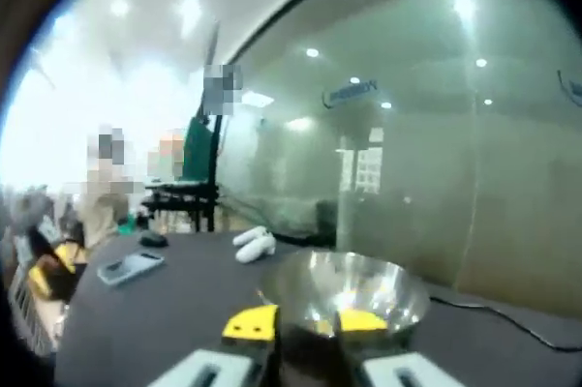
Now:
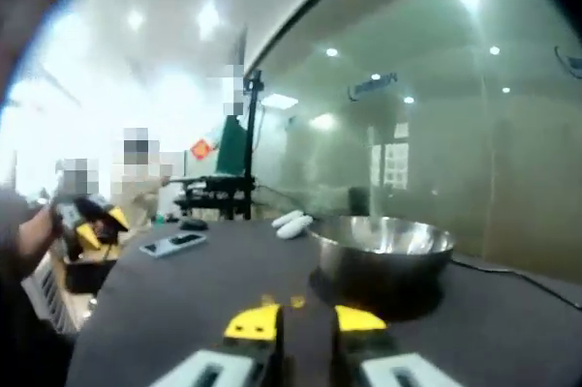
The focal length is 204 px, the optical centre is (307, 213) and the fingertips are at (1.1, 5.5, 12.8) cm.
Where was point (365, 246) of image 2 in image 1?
[325, 291]
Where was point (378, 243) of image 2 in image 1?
[340, 286]
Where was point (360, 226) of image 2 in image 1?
[323, 265]
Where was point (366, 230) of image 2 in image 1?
[327, 271]
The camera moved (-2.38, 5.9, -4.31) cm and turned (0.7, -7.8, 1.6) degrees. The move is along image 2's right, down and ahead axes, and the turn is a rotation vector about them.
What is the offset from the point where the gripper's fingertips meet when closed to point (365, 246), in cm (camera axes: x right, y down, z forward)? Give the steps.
In image 1: (325, 291)
Lens distortion: small
Without the rotation = (325, 291) rotated by (-0.7, 7.8, -1.6) degrees = (356, 295)
Disparity in y = 295 - 246 = 49 px
Pixels from centre = 295 - 213 = 82 px
Depth = (focal length * move down - pixels from centre * move ahead) / disparity = (204 * 5.9 - 82 * (-4.31)) / 49 = (1203.6 - (-353.42)) / 49 = 1557.02 / 49 = 31.8 cm
Right of the camera ~ 9.4 cm
Down from the camera ~ 5.2 cm
Offset = (right, down, depth) - fingertips = (9.4, 5.2, 31.8) - (1.1, 5.5, 12.8) = (8.3, -0.3, 19.0) cm
Would the fingertips close on that exact spot? no
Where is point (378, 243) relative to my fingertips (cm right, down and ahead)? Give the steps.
In image 1: (340, 286)
Lens distortion: small
Without the rotation = (340, 286) rotated by (-0.7, 7.8, -1.6) degrees = (372, 290)
Disparity in y = 290 - 243 = 47 px
Pixels from centre = 290 - 213 = 77 px
Depth = (focal length * move down - pixels from centre * move ahead) / disparity = (204 * 5.9 - 77 * (-4.31)) / 47 = (1203.6 - (-331.87)) / 47 = 1535.47 / 47 = 32.7 cm
Right of the camera ~ 11.9 cm
Down from the camera ~ 5.0 cm
Offset = (right, down, depth) - fingertips = (11.9, 5.0, 32.7) - (1.1, 5.5, 12.8) = (10.8, -0.5, 19.9) cm
Would the fingertips close on that exact spot? no
